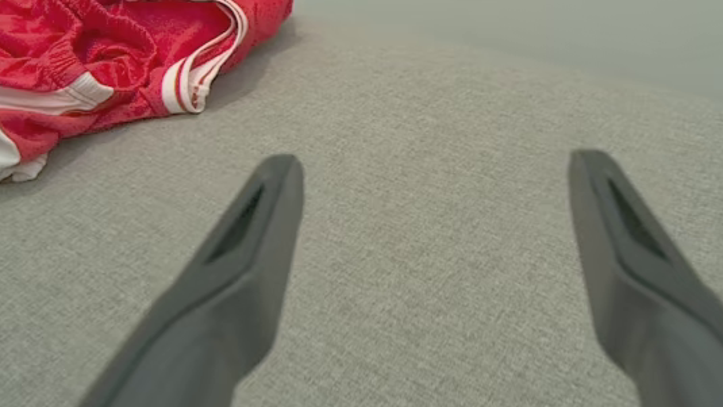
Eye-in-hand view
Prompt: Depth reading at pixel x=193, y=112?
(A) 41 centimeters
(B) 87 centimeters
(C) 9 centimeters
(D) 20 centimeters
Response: A

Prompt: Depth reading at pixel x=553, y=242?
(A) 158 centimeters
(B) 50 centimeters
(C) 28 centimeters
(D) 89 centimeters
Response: C

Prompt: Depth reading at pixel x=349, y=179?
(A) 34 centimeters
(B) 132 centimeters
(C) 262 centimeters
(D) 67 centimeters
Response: A

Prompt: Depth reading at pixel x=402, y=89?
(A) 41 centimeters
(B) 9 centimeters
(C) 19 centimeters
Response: A

